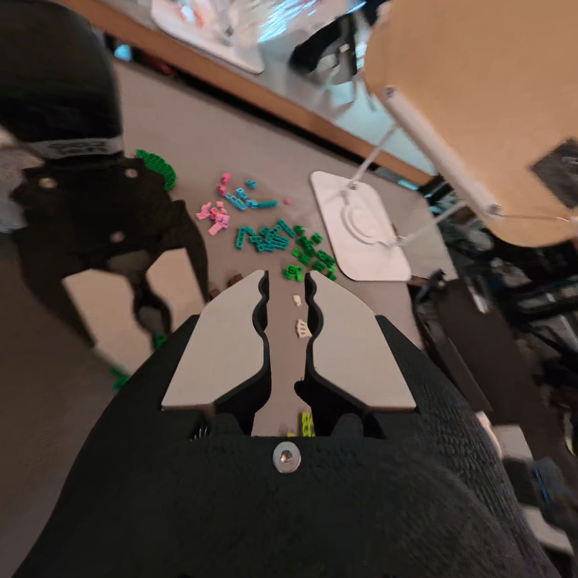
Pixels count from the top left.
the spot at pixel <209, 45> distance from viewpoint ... 36.8 centimeters
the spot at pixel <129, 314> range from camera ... 14.0 centimeters
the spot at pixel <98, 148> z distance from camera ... 12.4 centimeters
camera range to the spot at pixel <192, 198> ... 30.5 centimeters
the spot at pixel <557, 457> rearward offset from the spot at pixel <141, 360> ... 139.8 centimeters
